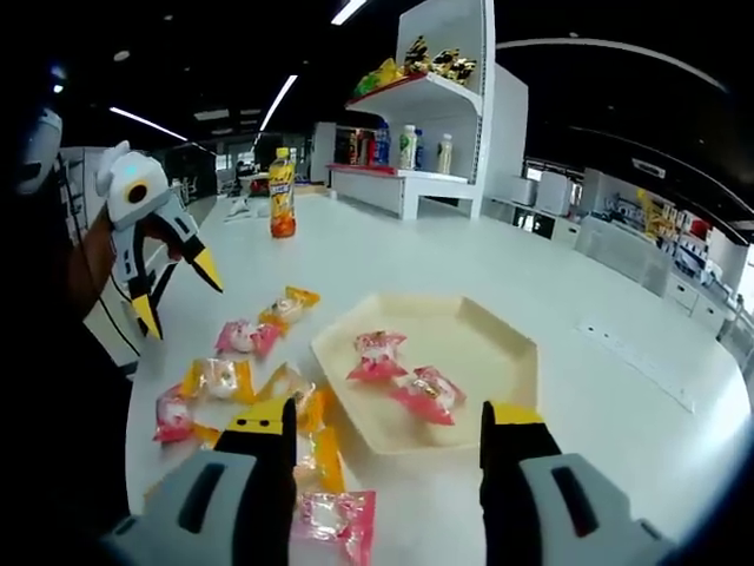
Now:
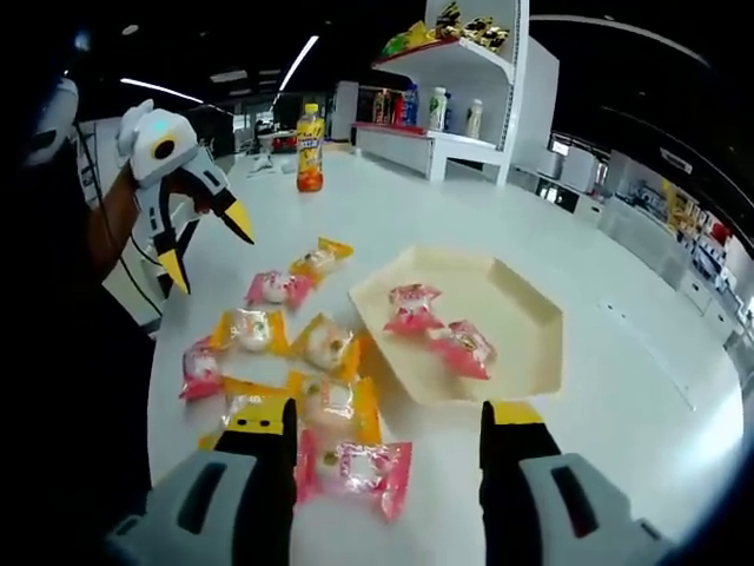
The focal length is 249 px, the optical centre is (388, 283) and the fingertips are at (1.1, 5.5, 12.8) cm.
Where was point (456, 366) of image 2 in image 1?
[419, 414]
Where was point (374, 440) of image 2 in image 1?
[337, 488]
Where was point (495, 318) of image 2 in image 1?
[464, 358]
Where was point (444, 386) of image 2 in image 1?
[407, 435]
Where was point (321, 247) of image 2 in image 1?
[288, 295]
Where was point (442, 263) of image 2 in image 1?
[408, 307]
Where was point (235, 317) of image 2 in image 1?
[204, 367]
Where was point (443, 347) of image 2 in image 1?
[405, 395]
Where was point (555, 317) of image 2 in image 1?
[529, 350]
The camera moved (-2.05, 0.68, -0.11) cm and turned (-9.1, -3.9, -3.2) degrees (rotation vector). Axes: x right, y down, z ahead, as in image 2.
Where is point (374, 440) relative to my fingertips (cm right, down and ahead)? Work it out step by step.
Same point in image 1: (337, 488)
Lens distortion: too large to triangulate
Depth by eye ≈ 12.9 cm
Right of the camera ≈ -0.8 cm
Down from the camera ≈ 9.4 cm
Offset = (right, down, depth) - fingertips = (-0.8, 9.4, 12.9) - (1.1, 5.5, 12.8) = (-1.9, 3.9, 0.1) cm
Between the fingers? no
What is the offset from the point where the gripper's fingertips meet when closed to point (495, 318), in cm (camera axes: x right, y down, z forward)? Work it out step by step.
Same point in image 1: (464, 358)
Lens distortion: too large to triangulate
Depth by eye ≈ 24.2 cm
Right of the camera ≈ 11.2 cm
Down from the camera ≈ 3.7 cm
Offset = (right, down, depth) - fingertips = (11.2, 3.7, 24.2) - (1.1, 5.5, 12.8) = (10.1, -1.8, 11.4) cm
Between the fingers? no
